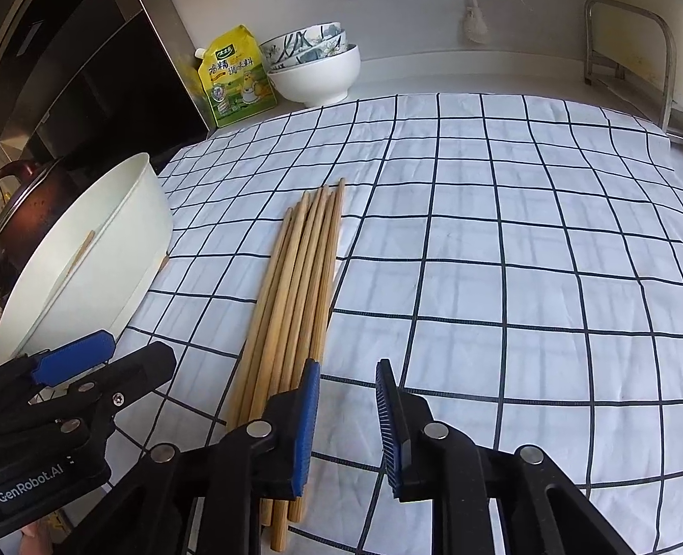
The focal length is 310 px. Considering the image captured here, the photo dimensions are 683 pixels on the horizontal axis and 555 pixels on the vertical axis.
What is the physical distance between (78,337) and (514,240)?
0.312 metres

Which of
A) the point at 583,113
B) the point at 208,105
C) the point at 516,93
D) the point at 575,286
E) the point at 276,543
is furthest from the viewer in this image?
the point at 208,105

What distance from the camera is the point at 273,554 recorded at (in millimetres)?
97

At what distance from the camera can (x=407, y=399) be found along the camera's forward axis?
0.091 m

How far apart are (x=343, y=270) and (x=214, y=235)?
0.452 ft

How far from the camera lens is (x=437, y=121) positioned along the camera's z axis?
285mm

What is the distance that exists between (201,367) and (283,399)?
108 mm

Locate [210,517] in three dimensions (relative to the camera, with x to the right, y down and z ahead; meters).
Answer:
(-0.027, 0.047, 0.045)

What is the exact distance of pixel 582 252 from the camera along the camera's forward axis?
0.496 feet

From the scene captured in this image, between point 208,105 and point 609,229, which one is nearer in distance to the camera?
point 609,229

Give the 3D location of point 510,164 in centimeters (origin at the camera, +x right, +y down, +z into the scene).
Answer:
(13.7, -9.5, 21.8)

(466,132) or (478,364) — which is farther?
(466,132)

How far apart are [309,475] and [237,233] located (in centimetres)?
19.5

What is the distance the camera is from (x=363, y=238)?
0.206 m

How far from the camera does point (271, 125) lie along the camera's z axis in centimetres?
37.6

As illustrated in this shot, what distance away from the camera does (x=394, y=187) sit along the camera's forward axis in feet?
0.764

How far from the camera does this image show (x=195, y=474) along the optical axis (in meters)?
0.062

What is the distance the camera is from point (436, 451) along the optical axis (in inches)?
2.67

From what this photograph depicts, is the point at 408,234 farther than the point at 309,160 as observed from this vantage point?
No

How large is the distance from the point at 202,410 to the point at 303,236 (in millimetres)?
132

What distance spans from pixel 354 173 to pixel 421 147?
6.9cm

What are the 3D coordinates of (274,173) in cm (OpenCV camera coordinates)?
(-6.8, -10.6, 30.1)

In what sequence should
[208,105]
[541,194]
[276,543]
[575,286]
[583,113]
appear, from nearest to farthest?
1. [276,543]
2. [575,286]
3. [541,194]
4. [583,113]
5. [208,105]
